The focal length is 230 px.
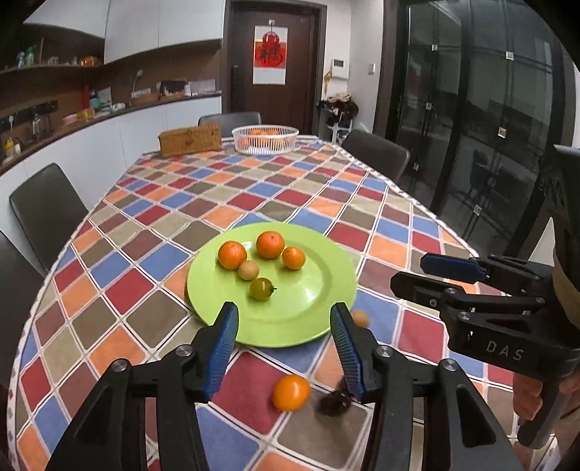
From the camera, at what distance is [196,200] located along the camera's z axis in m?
0.473

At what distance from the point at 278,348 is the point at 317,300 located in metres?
0.076

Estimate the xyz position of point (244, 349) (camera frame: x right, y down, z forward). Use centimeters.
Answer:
(-4.7, 11.6, 21.2)

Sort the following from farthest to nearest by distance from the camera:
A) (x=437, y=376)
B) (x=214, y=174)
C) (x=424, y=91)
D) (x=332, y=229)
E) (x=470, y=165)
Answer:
1. (x=424, y=91)
2. (x=470, y=165)
3. (x=214, y=174)
4. (x=332, y=229)
5. (x=437, y=376)

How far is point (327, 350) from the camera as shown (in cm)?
21.7

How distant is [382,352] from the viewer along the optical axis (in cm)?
7.4

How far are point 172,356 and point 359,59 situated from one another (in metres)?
2.402

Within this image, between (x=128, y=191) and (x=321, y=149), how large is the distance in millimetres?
716

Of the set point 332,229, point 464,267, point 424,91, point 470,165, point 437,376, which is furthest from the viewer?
point 424,91

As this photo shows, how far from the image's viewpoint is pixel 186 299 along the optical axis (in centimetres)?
25.8

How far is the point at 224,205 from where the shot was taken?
1.497ft

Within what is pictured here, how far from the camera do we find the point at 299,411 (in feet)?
0.530

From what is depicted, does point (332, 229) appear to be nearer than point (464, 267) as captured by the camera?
No

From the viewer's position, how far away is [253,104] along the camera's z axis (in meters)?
2.008

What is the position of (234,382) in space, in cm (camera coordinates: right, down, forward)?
(-5.2, 13.8, 18.1)

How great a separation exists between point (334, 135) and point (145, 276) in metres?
2.072

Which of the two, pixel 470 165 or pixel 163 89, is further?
pixel 163 89

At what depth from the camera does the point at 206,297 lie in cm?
24.5

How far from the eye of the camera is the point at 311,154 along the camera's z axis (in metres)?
0.805

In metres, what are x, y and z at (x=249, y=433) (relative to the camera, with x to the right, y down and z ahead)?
(-0.033, 0.169, 0.141)

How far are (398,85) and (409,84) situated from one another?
10.4cm

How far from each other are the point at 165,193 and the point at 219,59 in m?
1.773
